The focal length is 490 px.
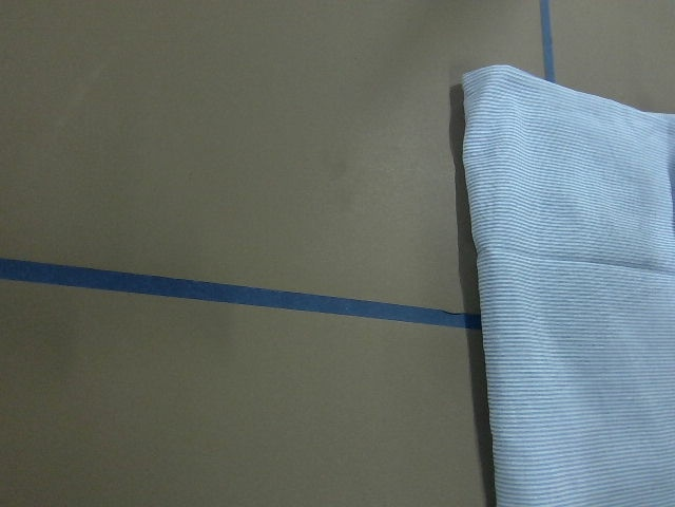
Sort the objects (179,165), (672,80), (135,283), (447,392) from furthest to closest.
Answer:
(672,80)
(447,392)
(179,165)
(135,283)

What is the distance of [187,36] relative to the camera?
0.943 ft

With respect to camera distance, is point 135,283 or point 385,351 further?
point 385,351

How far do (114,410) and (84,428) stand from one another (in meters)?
0.01

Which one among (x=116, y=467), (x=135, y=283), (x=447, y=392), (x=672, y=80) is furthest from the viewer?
(x=672, y=80)

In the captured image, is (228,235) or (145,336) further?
(228,235)

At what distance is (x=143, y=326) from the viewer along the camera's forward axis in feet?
0.80

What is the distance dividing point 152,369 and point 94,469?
50 mm

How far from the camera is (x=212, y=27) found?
0.29m

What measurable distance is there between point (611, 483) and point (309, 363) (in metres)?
0.21

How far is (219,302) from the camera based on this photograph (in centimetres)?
26.0

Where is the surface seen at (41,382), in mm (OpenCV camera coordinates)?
(-136, 58, 225)

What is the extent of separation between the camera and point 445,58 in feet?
1.15

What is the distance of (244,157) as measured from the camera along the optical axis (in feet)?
0.93

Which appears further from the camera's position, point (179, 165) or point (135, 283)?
point (179, 165)

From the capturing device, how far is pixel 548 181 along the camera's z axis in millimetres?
341

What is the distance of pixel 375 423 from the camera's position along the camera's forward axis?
27.3 cm

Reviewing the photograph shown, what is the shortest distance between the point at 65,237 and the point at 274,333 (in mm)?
115

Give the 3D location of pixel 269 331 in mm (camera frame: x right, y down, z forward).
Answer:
(-37, 40, 265)

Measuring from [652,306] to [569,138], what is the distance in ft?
0.45

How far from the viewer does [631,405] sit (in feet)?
1.08

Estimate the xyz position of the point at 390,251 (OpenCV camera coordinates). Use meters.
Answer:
(0.032, -0.003, 0.300)

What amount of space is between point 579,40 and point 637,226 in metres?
0.16
